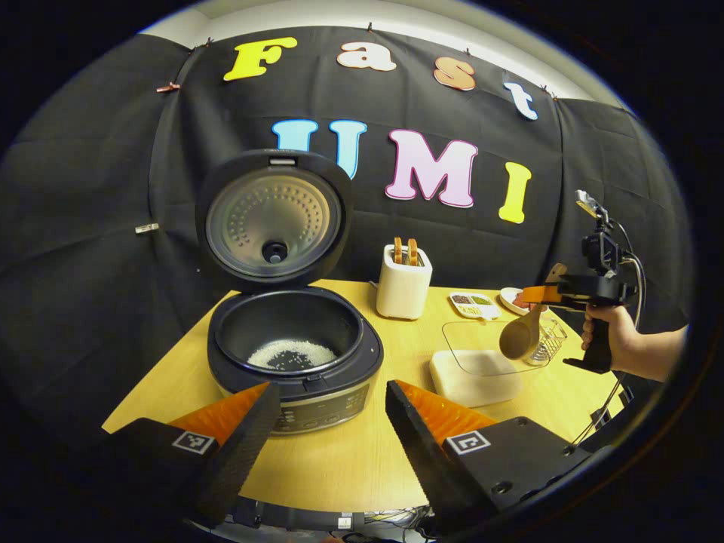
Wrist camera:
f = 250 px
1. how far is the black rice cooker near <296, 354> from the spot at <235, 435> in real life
33 centimeters
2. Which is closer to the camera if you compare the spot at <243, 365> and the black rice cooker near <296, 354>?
The spot at <243, 365>
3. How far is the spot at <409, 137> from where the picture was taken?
72 centimeters
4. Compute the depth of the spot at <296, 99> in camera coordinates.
62 centimeters
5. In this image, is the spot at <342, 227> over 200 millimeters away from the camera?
Yep
